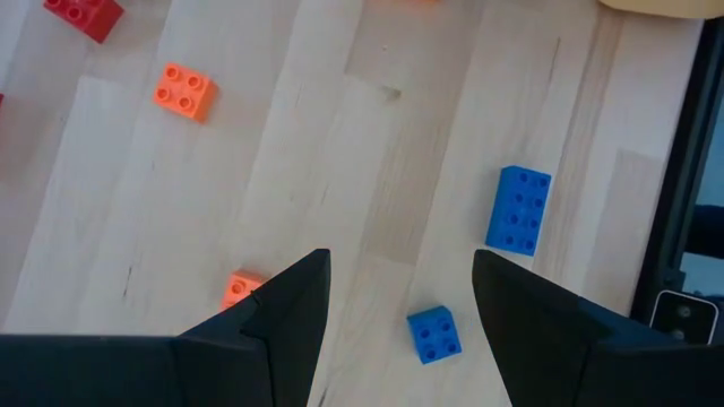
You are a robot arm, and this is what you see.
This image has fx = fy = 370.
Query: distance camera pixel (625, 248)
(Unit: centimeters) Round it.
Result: 30 cm.
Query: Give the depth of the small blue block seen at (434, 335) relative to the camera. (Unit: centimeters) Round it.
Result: 27 cm.
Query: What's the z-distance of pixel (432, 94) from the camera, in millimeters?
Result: 291 mm.
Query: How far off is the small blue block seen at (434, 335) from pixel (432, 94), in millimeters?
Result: 186 mm.
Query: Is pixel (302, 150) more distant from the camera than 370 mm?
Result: No.
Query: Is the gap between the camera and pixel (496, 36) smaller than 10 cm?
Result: No.
